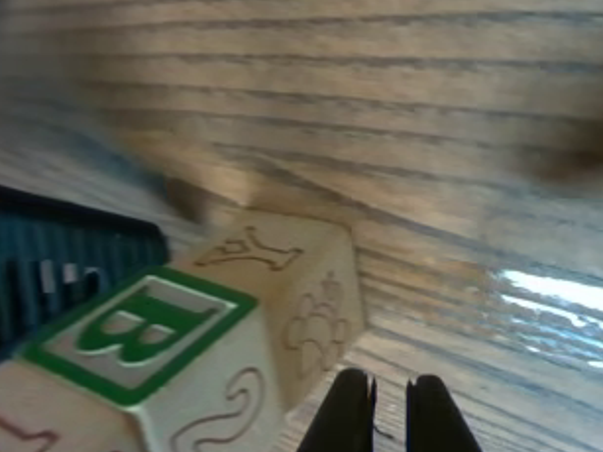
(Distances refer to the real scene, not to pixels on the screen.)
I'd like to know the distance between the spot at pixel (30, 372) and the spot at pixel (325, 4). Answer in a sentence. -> The direct distance between the spot at pixel (30, 372) and the spot at pixel (325, 4) works out to 0.078 meters.
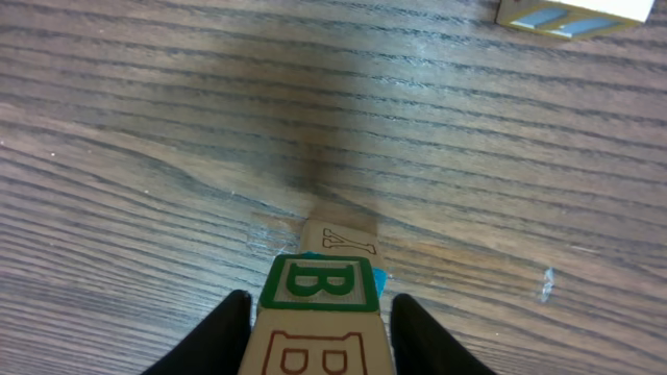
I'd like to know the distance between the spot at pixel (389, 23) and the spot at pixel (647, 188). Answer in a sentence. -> The direct distance between the spot at pixel (389, 23) and the spot at pixel (647, 188) works out to 0.122 meters.
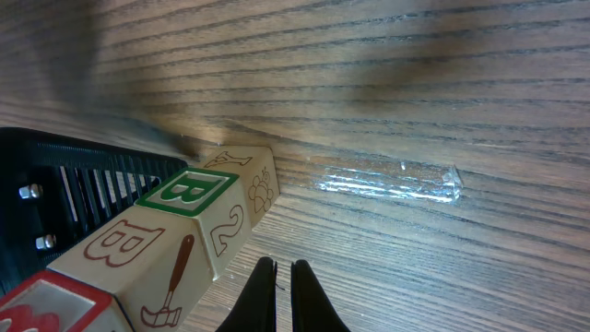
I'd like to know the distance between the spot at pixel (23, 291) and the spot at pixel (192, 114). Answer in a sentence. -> The direct distance between the spot at pixel (23, 291) and the spot at pixel (192, 114) works out to 0.100 meters.
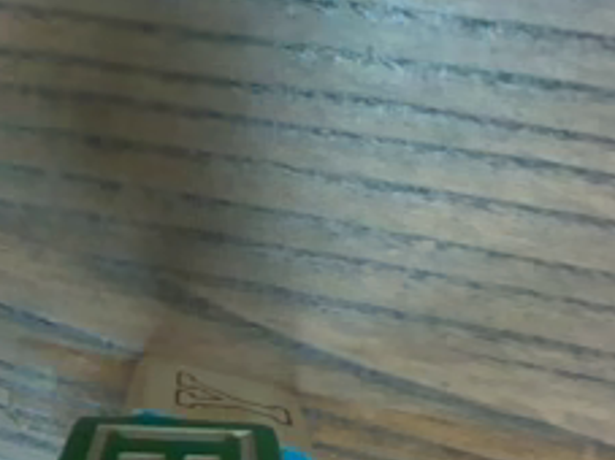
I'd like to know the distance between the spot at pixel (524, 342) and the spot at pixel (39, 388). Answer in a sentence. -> The direct distance between the spot at pixel (524, 342) and the spot at pixel (39, 388) works out to 0.089 meters.
